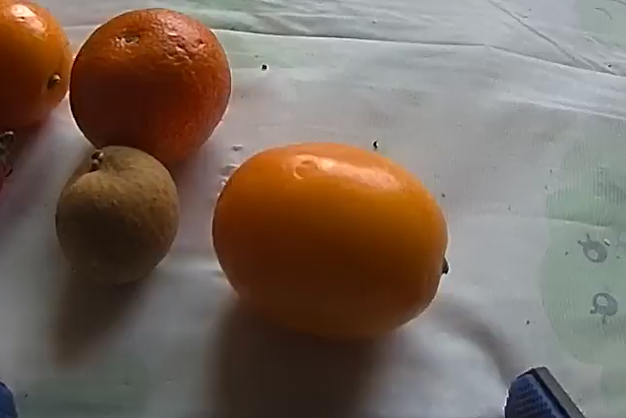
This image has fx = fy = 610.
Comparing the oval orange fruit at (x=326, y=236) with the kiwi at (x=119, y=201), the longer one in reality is the oval orange fruit.
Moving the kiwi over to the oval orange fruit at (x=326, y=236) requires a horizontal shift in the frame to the right.
